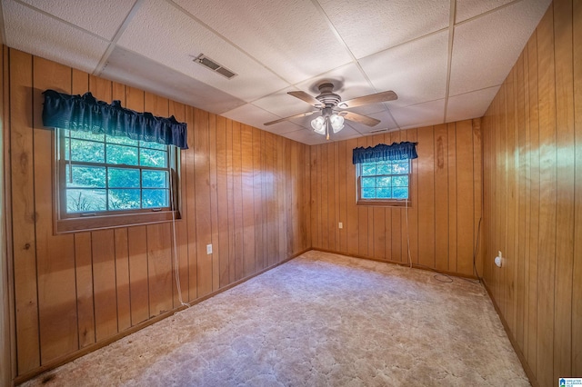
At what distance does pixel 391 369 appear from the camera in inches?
64.6

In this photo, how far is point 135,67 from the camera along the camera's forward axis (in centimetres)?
181

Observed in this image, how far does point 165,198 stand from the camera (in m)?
2.52

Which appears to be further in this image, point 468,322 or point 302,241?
point 302,241

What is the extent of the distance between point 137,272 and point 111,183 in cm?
92

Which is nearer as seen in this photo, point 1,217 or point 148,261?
point 1,217

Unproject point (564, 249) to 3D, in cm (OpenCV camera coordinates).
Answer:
(145, 30, 116)

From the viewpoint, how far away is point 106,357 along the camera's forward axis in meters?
1.81

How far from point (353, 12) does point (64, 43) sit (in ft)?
6.43

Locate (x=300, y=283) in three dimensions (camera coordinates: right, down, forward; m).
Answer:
(0.14, 1.32, 3.17)

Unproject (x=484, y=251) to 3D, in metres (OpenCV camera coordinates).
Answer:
(2.71, 0.81, 3.04)

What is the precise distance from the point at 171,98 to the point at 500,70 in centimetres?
320

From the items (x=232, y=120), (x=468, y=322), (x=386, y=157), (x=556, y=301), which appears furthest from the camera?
(x=386, y=157)

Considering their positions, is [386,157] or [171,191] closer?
[171,191]

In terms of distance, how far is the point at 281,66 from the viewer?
1.83 metres

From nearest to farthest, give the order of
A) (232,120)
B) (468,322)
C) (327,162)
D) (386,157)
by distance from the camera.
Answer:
(468,322) → (232,120) → (386,157) → (327,162)

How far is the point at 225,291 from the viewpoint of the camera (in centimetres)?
298

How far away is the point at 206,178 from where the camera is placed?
2828mm

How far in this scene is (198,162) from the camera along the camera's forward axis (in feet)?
8.97

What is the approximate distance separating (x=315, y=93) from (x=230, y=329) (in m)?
2.58

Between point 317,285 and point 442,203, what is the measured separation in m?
2.38

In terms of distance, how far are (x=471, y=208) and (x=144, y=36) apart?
14.1 ft

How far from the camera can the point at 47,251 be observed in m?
1.71
